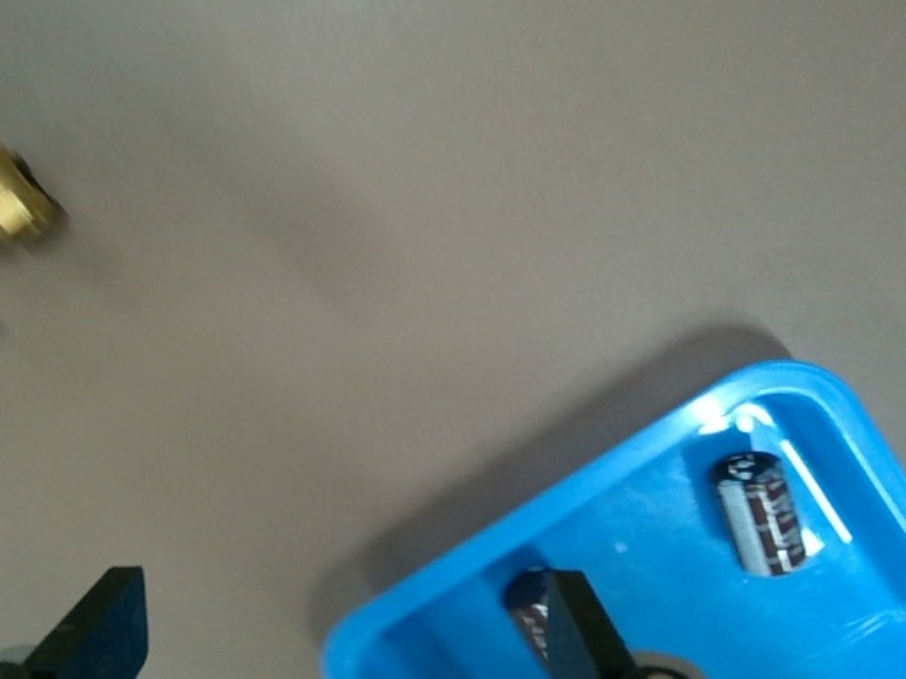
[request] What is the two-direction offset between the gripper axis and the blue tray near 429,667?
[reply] 3.0 cm right and 11.5 cm down in the end effector's frame.
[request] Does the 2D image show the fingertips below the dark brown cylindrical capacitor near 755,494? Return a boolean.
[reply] True.
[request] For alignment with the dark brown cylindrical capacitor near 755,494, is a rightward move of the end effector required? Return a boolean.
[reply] True
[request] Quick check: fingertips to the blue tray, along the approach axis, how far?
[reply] Roughly 17.0 cm ahead of the tips.
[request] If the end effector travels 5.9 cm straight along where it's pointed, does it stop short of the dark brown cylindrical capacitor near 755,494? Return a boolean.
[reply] True
